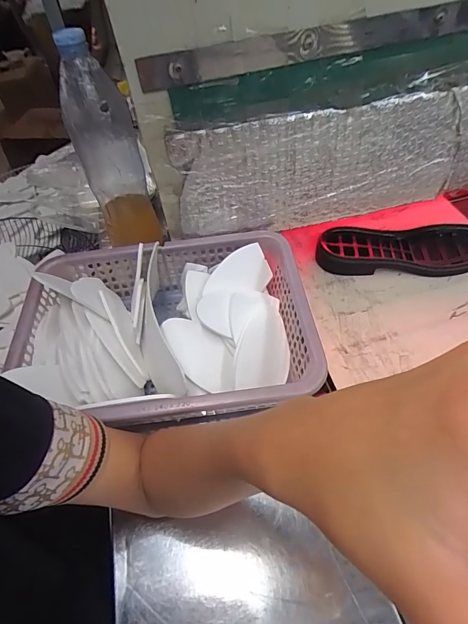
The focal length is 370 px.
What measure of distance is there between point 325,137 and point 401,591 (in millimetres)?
445

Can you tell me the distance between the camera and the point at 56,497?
0.844 ft

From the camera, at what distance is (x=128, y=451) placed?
30.8 centimetres

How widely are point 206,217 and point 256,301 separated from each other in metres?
0.131

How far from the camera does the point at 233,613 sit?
31.3 cm

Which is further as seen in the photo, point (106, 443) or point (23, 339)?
point (23, 339)

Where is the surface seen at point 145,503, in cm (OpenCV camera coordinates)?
(-7.5, 16.1, 31.2)

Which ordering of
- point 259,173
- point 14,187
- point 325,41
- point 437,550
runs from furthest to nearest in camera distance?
point 14,187
point 259,173
point 325,41
point 437,550

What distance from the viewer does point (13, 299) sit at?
2.184 ft

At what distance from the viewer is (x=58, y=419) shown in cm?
26.4

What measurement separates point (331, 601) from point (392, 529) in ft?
0.884

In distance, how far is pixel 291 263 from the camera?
44.5 cm

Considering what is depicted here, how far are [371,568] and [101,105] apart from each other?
469mm

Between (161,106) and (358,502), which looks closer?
(358,502)

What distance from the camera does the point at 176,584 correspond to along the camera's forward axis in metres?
0.328

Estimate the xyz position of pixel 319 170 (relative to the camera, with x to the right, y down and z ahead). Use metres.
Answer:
(0.108, -0.178, 0.467)

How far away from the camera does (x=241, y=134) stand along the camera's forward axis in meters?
0.424

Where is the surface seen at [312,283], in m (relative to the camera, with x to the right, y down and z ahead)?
(0.124, -0.046, 0.585)

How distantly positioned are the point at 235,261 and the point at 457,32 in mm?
340

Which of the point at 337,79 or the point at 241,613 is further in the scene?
the point at 337,79

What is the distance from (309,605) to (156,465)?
17.7 centimetres

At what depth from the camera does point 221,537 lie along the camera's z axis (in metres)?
0.352

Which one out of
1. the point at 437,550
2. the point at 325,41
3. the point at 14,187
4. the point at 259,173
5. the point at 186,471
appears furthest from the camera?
the point at 14,187
